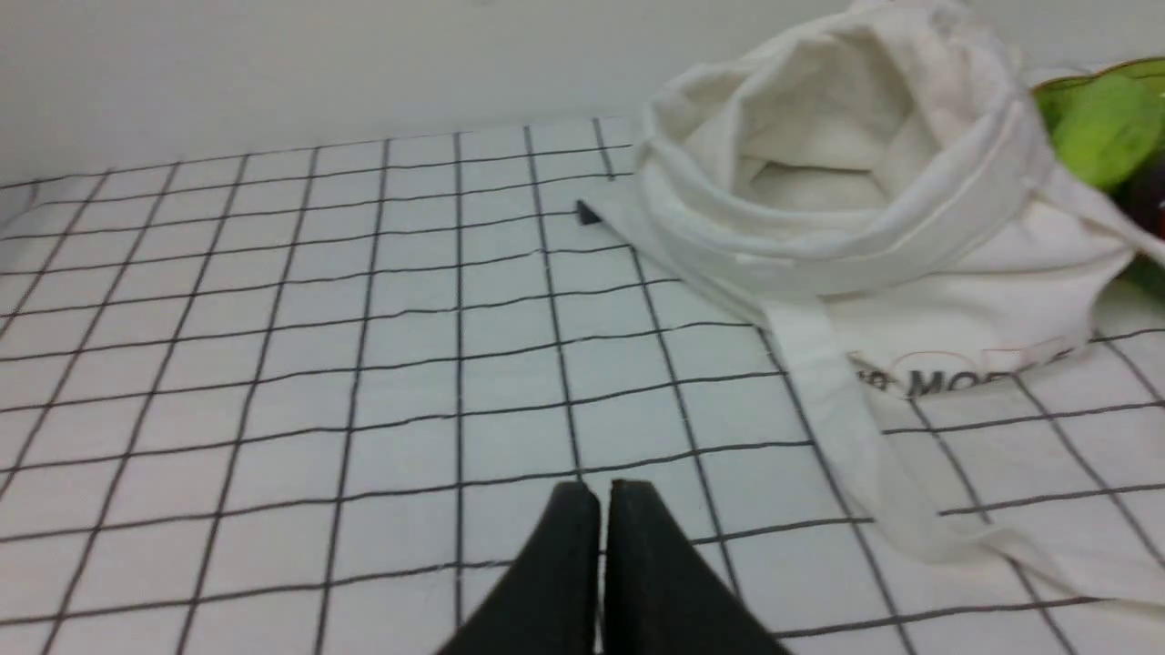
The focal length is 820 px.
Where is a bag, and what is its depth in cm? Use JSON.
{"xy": [851, 194], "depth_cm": 45.2}
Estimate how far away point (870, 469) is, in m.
0.29
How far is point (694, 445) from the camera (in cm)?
32.7
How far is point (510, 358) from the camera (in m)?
0.37
